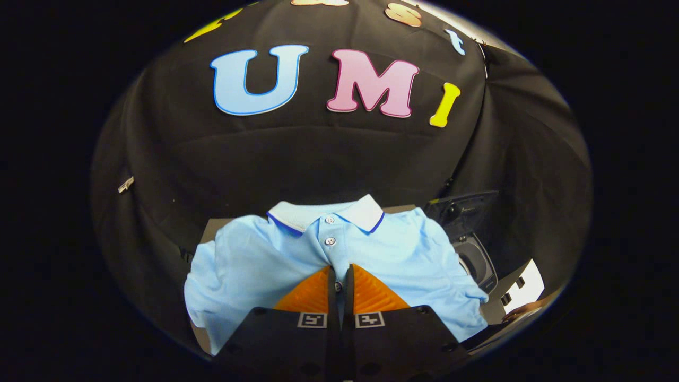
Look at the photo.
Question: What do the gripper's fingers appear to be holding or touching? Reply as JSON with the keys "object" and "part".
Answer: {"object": "polo shirt", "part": "front, below the collar"}

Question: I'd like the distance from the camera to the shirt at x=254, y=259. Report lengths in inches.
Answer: Roughly 6 inches

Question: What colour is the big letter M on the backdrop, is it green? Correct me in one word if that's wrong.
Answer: Pink

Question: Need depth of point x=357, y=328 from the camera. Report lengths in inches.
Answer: Roughly 2 inches

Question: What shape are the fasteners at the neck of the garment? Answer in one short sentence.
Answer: They are small and round.

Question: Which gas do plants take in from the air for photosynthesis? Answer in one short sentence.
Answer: Plants take in carbon dioxide.

